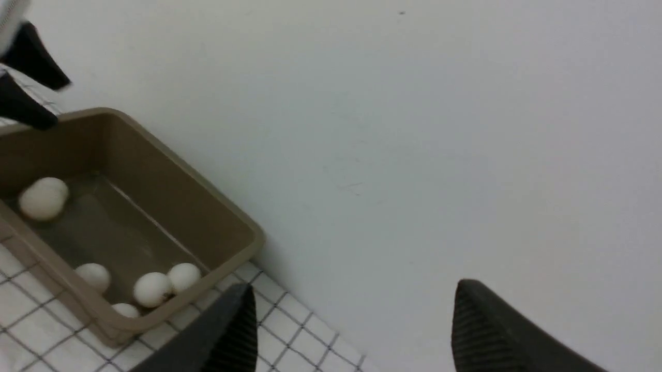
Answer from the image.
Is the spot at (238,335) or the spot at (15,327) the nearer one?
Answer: The spot at (238,335), it seems.
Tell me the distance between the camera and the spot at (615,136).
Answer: Somewhere near 0.449 m.
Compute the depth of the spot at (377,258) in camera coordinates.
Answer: Roughly 0.607 m from the viewpoint.
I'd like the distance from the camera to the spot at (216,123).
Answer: It's roughly 0.634 m from the lens.
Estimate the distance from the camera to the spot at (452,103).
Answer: 0.498 m from the camera.
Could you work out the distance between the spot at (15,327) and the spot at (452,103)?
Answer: Around 0.503 m, point to point.
